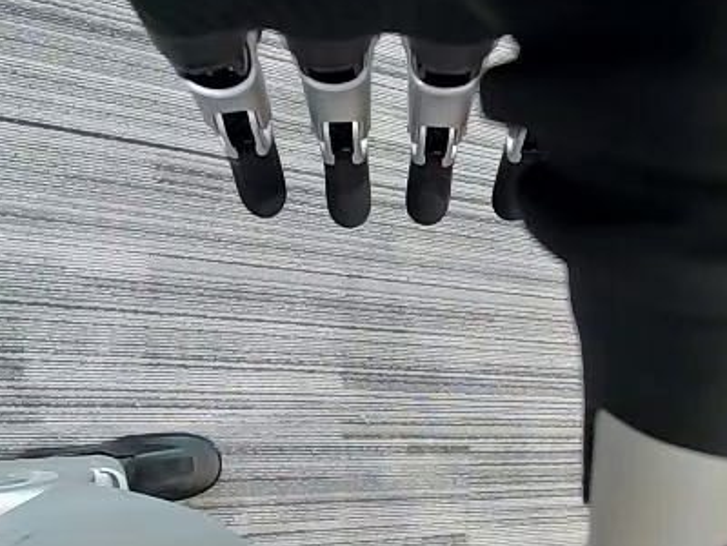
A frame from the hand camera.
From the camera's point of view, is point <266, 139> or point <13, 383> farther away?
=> point <13, 383>
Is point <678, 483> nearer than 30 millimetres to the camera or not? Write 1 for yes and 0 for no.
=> 0
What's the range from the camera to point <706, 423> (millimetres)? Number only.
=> 58
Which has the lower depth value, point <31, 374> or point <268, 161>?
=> point <268, 161>
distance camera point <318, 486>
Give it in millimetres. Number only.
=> 595
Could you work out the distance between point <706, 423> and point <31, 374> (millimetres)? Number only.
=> 610
